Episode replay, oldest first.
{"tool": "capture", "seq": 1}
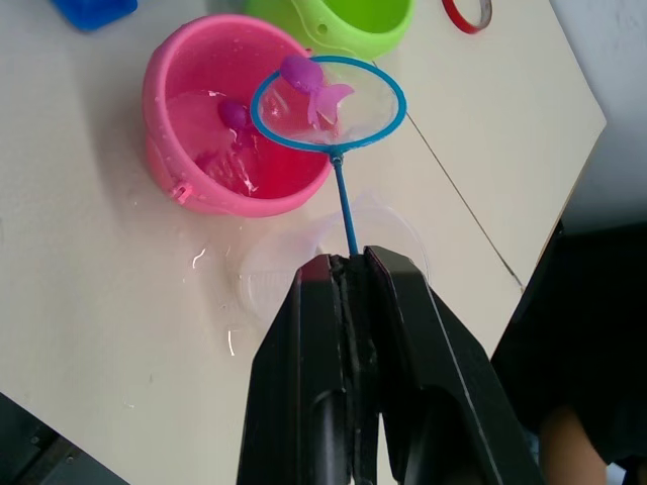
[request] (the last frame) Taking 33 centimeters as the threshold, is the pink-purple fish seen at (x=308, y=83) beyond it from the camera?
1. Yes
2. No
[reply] 2
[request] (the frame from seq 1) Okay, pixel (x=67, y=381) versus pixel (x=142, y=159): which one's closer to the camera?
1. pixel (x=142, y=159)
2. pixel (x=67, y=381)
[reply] 2
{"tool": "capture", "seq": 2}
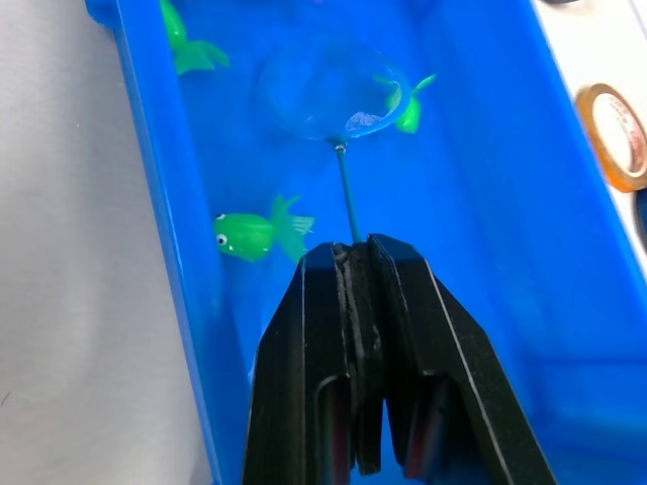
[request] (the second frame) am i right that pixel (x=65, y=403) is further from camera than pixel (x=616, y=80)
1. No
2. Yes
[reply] 1
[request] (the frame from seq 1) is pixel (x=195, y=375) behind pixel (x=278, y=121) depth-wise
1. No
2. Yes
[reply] 2
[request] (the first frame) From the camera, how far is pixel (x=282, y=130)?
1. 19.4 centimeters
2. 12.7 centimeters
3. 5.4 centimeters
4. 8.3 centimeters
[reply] 1
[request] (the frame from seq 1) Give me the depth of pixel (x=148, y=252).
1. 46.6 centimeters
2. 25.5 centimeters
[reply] 2
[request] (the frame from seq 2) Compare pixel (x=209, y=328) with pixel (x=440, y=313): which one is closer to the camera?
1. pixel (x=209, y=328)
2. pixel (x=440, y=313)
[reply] 2
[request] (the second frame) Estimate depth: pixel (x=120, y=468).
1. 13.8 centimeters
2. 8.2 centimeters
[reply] 1
